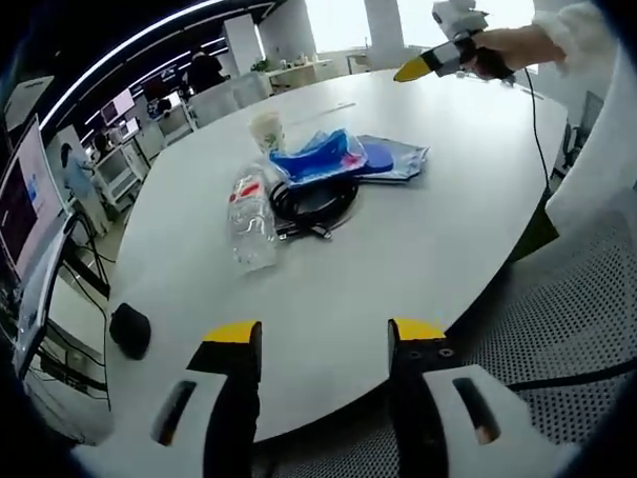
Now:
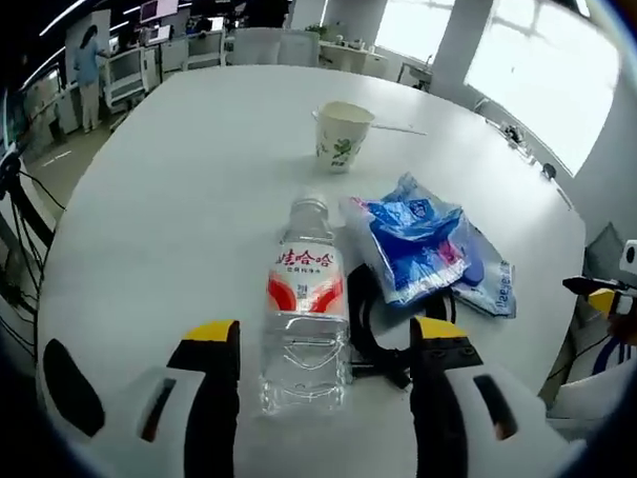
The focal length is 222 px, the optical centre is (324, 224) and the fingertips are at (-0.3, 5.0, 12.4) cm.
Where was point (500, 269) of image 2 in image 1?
[414, 153]
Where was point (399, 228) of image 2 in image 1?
[291, 154]
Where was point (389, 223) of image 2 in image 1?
[282, 154]
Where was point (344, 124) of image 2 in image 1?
[263, 125]
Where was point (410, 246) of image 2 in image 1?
[306, 161]
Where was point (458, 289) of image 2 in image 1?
[363, 175]
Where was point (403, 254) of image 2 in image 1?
[303, 167]
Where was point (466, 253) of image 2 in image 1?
[365, 153]
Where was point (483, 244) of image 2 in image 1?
[391, 145]
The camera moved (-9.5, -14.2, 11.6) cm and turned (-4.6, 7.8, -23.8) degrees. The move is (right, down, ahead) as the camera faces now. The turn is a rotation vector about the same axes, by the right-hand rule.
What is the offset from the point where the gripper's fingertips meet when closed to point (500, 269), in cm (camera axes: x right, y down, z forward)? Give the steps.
Match in image 1: (414, 153)
Lens distortion: too large to triangulate
Depth ≈ 22.3 cm
Right of the camera ≈ 23.5 cm
Down from the camera ≈ 5.9 cm
Offset = (right, down, depth) - fingertips = (23.5, 5.9, 22.3) - (-0.3, 5.0, 12.4) = (23.8, 0.9, 9.9) cm
Between the fingers? no
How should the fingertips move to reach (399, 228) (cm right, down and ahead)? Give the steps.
Match in image 1: (291, 154)
Lens distortion: small
With the camera's turn undone = (291, 154) rotated by (4.6, -7.8, 23.8) degrees = (296, 118)
Disparity in y = 118 - 228 = -110 px
Pixels from centre = 118 - 224 = -106 px
Depth = (focal length × move down - pixels from centre × move ahead) / disparity = (222 × (-14.2) - (-106) × 11.6) / (-110) = (-3152.4 - (-1229.6)) / (-110) = -1922.8 / (-110) = 17.5 cm
Right of the camera ≈ 6.2 cm
Down from the camera ≈ 0.4 cm
Offset = (right, down, depth) - fingertips = (6.2, 0.4, 17.5) - (-0.3, 5.0, 12.4) = (6.5, -4.6, 5.1) cm
Between the fingers? no
